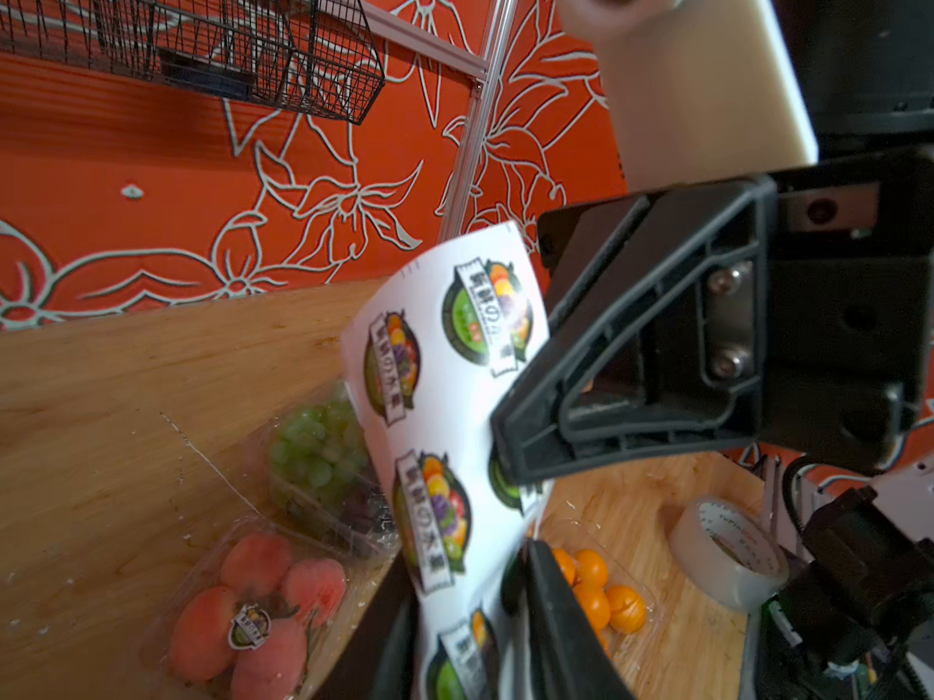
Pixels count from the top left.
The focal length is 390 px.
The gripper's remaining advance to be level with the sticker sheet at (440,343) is 1.1 centimetres.
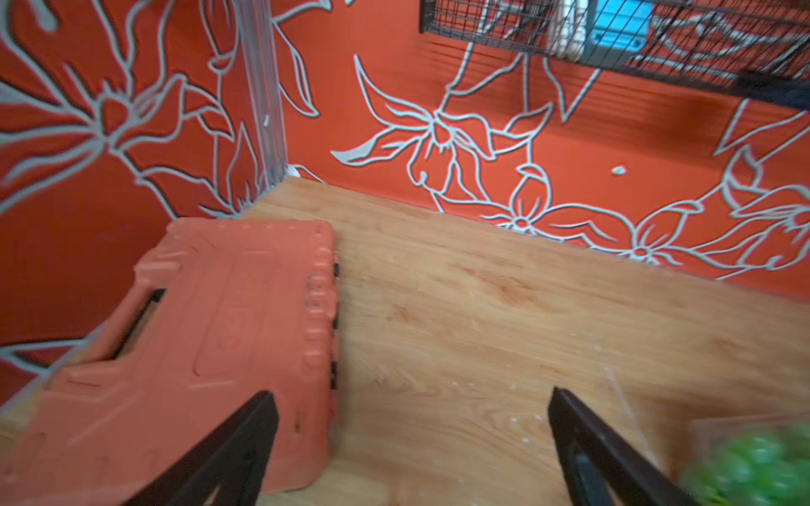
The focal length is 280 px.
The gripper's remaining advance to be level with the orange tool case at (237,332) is 12.4 centimetres.
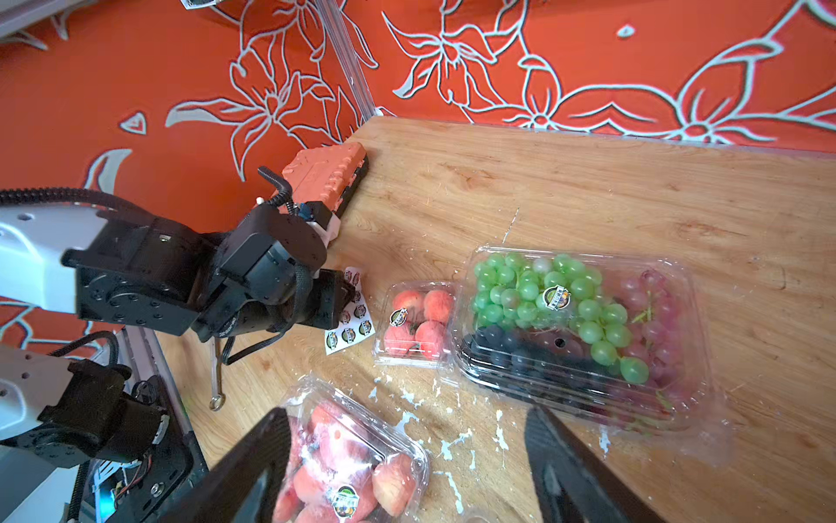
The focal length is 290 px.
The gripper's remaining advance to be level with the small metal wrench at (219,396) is 22.5 centimetres.
